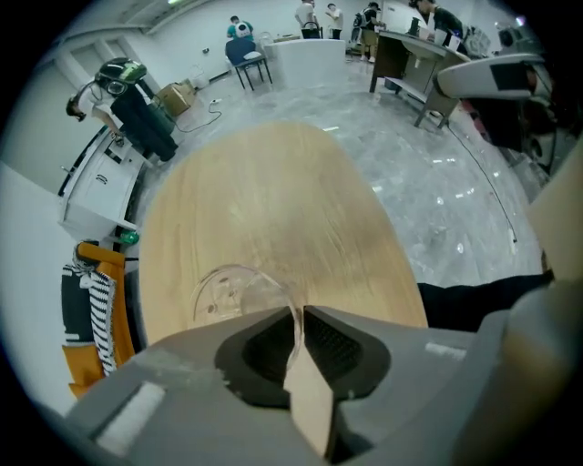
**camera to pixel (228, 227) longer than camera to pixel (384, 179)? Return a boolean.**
False

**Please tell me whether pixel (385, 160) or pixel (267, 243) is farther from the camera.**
Pixel (385, 160)

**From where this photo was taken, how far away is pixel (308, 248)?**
Roughly 6.7 inches

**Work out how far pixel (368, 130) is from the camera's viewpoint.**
Roughly 31.9 inches

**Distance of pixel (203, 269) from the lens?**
Roughly 7.1 inches

